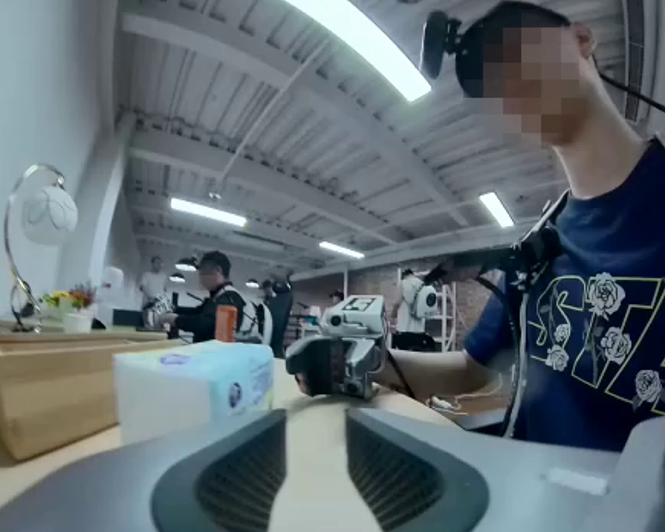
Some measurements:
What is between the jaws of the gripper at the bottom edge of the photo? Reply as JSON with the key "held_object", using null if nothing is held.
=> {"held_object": null}
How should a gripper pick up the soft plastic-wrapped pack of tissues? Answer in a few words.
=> Grip its sides gently, without crushing it.
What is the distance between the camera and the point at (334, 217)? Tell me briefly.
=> Depth: 3.39 m.
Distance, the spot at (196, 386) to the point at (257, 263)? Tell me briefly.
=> Looks like 5.06 m.
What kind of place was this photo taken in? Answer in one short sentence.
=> It is a large indoor workspace with a high white beamed ceiling and long strip lights.
